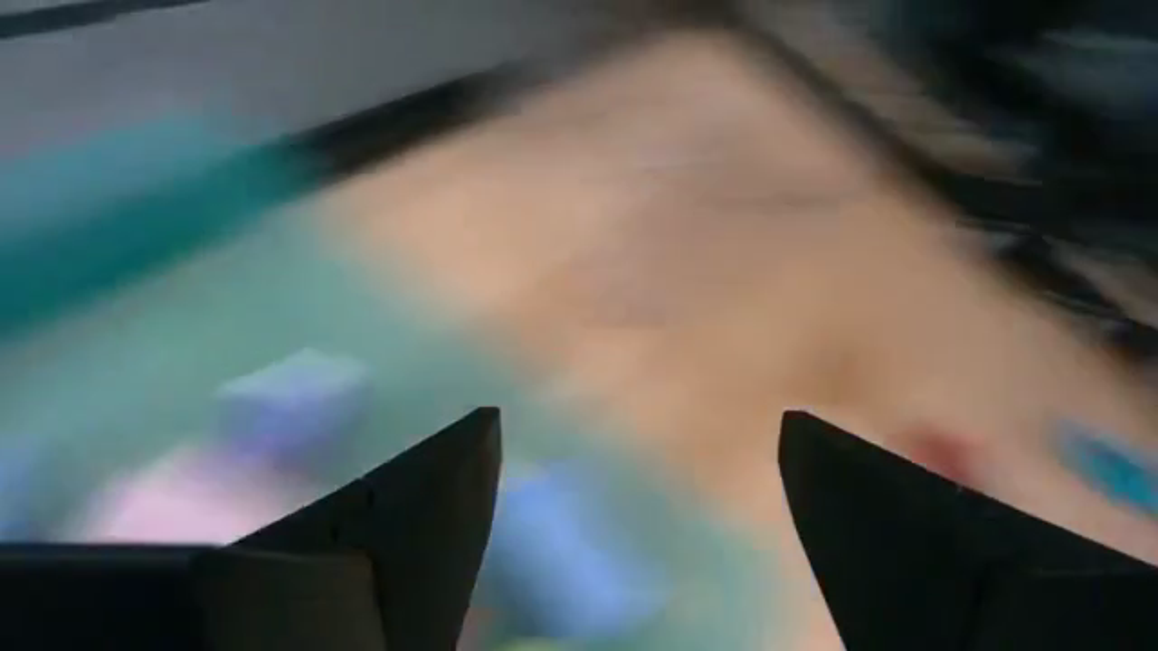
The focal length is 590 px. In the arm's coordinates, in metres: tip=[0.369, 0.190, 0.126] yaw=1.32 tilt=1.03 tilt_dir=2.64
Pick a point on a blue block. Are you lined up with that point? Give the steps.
Blue block: pixel (581, 590)
Spot straight below the gripper: (469, 592)
Error right in the picture ≈ 0.026 m
Error up in the picture ≈ -0.006 m
Picture right, in the arm's axes = (cos(yaw), sin(yaw)) = (cos(1.32), sin(1.32)) = (0.248, 0.969)
Picture up, in the arm's axes = (-sin(yaw), cos(yaw)) = (-0.969, 0.248)
Move = error right × picture right + error up × picture up = 0.026 × (0.248, 0.969) + (-0.006) × (-0.969, 0.248) = (0.012, 0.024) m
Goal = tip + move = (0.369, 0.190) + (0.012, 0.024) = (0.381, 0.214) m
Length of the move = √(0.012² + 0.024²) = 0.027 m
Lined up (within 0.02 m)? 0.027 ≥ 0.02, so no
